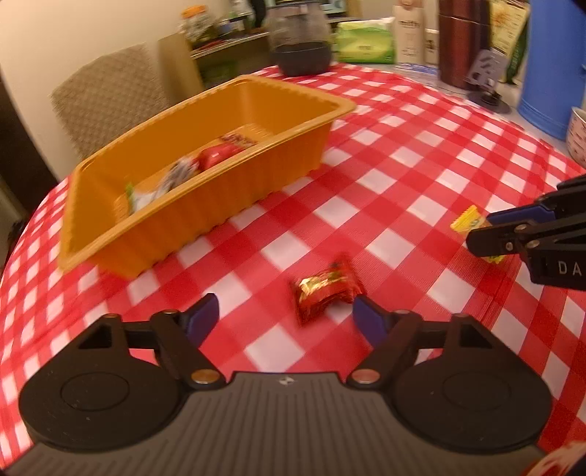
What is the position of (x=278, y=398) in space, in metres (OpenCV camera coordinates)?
(-0.002, 0.038, 0.053)

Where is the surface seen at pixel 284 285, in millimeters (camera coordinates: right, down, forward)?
(-1, 38, 187)

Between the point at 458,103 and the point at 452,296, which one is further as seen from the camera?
the point at 458,103

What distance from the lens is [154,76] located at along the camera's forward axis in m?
0.865

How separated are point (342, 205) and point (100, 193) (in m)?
0.283

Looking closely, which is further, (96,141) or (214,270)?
(96,141)

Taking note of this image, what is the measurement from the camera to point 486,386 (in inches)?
1.77

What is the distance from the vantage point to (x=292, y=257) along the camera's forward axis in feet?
0.660

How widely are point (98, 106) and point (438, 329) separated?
1.157 m

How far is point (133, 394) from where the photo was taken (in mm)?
47

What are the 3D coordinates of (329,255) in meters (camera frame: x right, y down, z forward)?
(0.032, 0.018, 0.196)

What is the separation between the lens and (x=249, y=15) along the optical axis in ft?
2.941

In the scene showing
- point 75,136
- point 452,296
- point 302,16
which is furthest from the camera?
point 75,136

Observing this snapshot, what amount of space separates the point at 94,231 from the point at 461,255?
0.316m

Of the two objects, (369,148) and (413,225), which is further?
(369,148)

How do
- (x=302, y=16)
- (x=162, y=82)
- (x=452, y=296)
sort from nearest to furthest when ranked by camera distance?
(x=452, y=296), (x=302, y=16), (x=162, y=82)

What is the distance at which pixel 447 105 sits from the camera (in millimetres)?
325

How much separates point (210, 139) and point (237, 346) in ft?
0.918

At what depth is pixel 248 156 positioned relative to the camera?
18.1cm

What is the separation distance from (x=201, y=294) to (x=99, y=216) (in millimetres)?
161

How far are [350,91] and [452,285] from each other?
0.356 metres

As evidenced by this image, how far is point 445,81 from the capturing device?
0.406 metres

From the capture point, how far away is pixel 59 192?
0.385m
